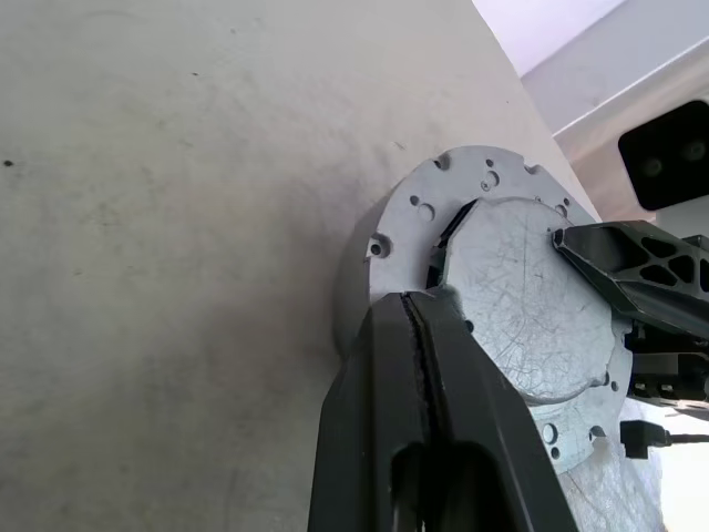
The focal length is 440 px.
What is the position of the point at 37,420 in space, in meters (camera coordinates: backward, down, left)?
(-0.079, 0.028, 0.059)

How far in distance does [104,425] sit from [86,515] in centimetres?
1.6

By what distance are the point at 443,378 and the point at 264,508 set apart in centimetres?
6.2

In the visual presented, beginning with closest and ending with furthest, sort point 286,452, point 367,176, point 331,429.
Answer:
point 331,429 < point 286,452 < point 367,176

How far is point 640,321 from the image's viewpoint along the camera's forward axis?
0.453 feet

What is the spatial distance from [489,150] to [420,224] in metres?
0.042

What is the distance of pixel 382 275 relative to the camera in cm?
10.3

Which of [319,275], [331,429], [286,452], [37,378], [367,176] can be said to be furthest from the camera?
[367,176]

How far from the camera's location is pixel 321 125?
0.180 meters

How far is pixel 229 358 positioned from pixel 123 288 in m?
0.030

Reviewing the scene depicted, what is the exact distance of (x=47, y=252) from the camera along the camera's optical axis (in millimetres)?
92

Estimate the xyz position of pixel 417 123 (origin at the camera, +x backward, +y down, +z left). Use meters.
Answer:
(-0.243, -0.081, -0.034)

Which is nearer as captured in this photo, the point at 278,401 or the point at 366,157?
the point at 278,401

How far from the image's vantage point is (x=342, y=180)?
0.569 ft

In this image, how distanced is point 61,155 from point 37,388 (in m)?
0.055

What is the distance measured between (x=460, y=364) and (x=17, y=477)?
0.078 meters

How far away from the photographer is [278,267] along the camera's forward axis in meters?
0.131

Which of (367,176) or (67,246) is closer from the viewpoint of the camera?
(67,246)

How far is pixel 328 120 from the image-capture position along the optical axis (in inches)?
7.29

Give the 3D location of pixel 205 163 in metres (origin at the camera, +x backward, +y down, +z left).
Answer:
(-0.130, -0.032, 0.046)

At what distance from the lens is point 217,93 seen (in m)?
0.147

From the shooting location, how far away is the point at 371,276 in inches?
4.02

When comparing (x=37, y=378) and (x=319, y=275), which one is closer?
(x=37, y=378)
